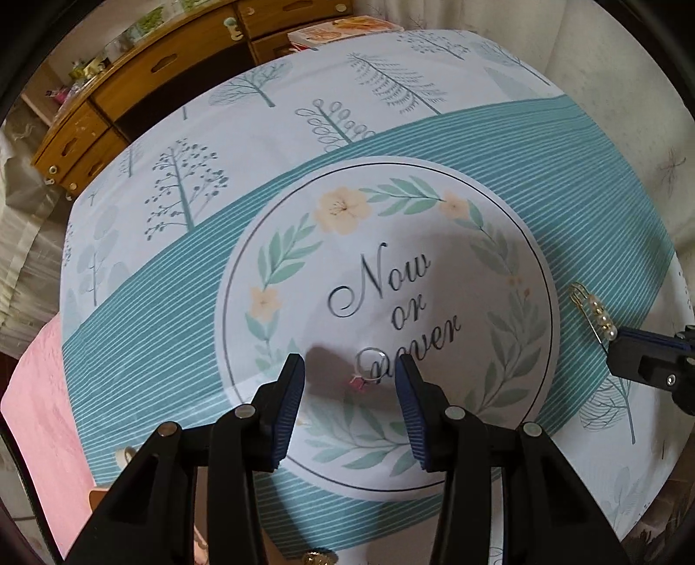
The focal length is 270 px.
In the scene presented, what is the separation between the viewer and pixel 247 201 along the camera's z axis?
6.35 inches

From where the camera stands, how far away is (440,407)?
0.080 meters

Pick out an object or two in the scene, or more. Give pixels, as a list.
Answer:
- ring [370,363]

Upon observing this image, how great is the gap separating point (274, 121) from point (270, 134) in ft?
0.057

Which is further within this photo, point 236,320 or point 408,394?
point 236,320

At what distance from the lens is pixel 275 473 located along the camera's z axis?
11.9 centimetres

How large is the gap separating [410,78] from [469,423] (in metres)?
0.267

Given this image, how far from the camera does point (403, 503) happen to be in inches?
4.25

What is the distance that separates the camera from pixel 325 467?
11.8 cm

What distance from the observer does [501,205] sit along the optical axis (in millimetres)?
143

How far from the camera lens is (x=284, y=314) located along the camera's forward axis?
0.140m

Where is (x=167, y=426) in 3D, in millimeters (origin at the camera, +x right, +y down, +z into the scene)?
(-58, 43, 65)

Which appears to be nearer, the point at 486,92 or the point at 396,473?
the point at 396,473

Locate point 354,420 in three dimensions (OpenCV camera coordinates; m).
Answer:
(0.004, 0.063, 0.123)

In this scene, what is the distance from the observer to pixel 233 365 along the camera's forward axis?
13.6cm

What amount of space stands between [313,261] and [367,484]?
124 millimetres

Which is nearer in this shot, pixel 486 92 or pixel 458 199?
pixel 458 199

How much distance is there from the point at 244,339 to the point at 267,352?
0.052 feet
